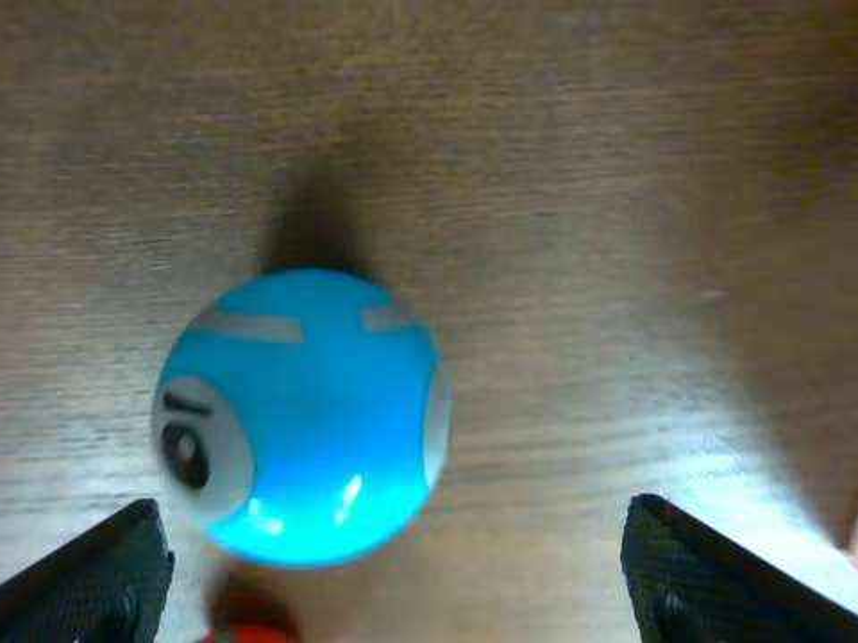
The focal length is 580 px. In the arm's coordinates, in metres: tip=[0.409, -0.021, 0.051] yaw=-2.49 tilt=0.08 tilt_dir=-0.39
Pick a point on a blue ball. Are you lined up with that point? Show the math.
Blue ball: at (302, 400)
Spot straight below the gripper: (400, 485)
Gap right in the picture ≈ -0.016 m
Gap up in the picture ≈ 0.016 m
Picture right, in the arm's axes = (cos(yaw), sin(yaw)) = (cos(-2.49), sin(-2.49)) = (-0.795, -0.606)
Picture up, in the arm's axes = (-sin(yaw), cos(yaw)) = (0.606, -0.795)
Move = gap right · picture right + gap up · picture up = -0.016 · (-0.795, -0.606) + 0.016 · (0.606, -0.795) = (0.022, -0.003) m
Target = tip + move = (0.409, -0.021) + (0.022, -0.003) = (0.431, -0.024) m
Distance to move = √(0.022² + (-0.003)²) = 0.022 m
Lined up (within 0.02 m)? 0.022 ≥ 0.02, so no
